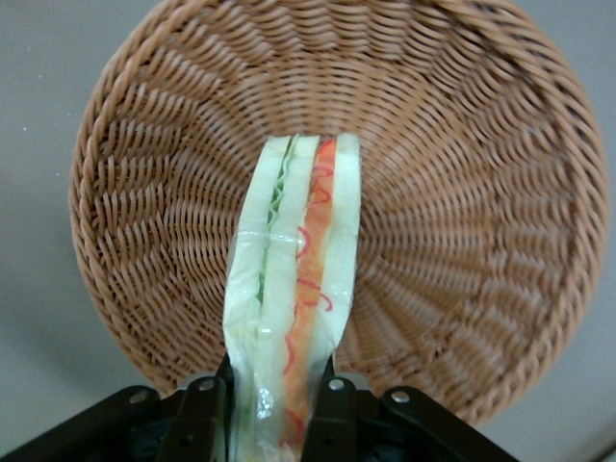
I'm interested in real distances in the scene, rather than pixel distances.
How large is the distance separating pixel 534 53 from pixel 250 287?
162mm

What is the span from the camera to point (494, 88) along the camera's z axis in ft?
0.626

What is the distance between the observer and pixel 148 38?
18.3 cm

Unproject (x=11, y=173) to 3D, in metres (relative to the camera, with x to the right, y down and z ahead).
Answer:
(-0.219, -0.046, 0.272)

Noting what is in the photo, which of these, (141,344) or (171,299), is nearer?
(141,344)

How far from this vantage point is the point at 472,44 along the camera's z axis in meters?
0.178

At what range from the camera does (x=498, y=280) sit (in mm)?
236

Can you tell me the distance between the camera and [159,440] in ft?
0.340

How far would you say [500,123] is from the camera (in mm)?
202

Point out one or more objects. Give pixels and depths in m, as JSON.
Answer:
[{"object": "sandwich", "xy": [294, 318], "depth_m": 0.138}, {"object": "basket", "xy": [461, 192], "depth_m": 0.231}]

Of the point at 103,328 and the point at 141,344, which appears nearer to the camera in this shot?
the point at 141,344

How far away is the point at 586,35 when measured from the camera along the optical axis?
0.209 m

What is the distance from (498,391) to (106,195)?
10.20 inches

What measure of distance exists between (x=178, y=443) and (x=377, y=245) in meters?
0.183

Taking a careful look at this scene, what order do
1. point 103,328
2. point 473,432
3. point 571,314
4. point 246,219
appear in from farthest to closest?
point 103,328
point 571,314
point 246,219
point 473,432

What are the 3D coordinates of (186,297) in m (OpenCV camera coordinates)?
(-0.090, 0.045, 0.271)

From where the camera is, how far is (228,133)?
0.773ft

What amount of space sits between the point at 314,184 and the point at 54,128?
0.693ft
